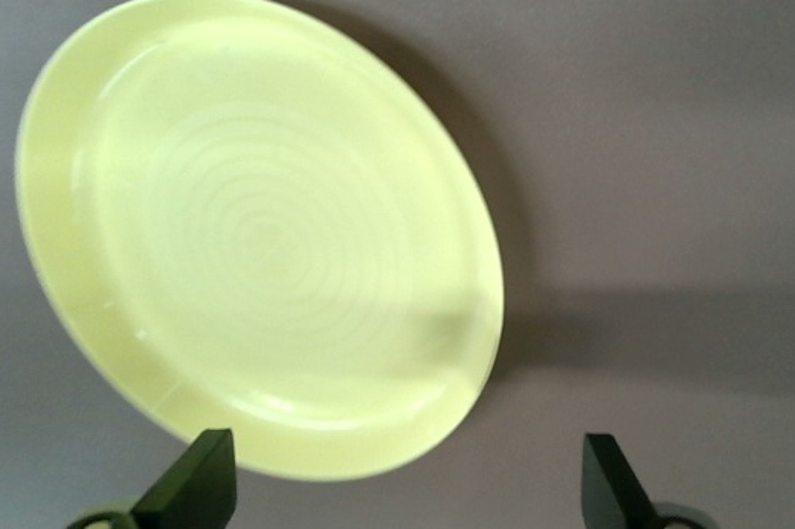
<question>Hey, is the hand aimed at the plate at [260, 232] to within about 1.4 inches?</question>
<answer>no</answer>
<question>Checking: how far is the plate from my camera right now? (Unit: inches) Use a full sentence.</question>
<answer>In this image, the depth of the plate is roughly 8.4 inches.</answer>
